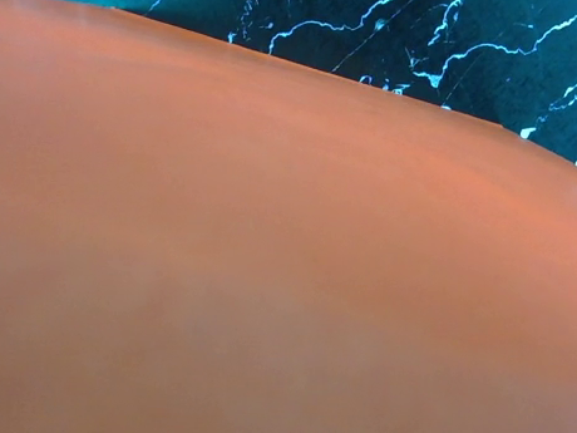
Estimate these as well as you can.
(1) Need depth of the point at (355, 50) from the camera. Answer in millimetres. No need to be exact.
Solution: About 253 mm.
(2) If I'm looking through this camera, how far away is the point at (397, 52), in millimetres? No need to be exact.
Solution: About 251 mm.
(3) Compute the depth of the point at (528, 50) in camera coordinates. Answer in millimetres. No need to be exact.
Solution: About 243 mm.
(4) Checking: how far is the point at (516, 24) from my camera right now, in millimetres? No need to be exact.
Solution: About 240 mm.
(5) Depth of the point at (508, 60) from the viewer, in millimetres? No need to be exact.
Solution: About 246 mm.
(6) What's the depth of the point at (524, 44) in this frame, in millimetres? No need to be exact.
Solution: About 242 mm.
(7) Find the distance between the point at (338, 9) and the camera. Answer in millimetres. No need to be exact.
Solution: About 248 mm.
